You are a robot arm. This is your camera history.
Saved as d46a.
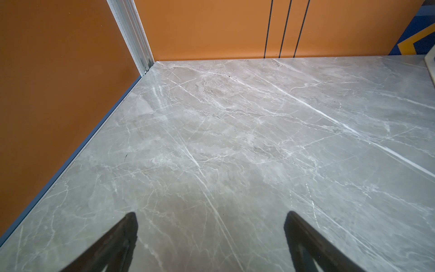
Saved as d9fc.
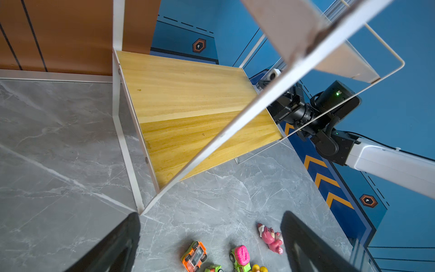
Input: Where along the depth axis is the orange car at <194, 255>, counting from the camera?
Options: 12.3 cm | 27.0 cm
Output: 27.0 cm
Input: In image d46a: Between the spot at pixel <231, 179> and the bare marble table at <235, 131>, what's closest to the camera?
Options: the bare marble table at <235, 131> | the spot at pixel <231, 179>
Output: the spot at pixel <231, 179>
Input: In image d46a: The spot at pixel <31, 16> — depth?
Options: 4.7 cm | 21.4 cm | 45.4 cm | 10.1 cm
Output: 21.4 cm
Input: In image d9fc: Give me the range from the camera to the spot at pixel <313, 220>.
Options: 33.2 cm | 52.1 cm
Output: 52.1 cm
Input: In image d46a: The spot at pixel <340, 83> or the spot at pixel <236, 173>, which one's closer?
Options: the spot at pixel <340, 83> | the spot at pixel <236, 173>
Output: the spot at pixel <236, 173>
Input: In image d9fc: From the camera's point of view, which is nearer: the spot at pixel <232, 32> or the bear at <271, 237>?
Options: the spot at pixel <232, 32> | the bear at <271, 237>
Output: the bear at <271, 237>
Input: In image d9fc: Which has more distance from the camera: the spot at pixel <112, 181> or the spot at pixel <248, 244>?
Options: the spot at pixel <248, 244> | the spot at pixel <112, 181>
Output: the spot at pixel <248, 244>
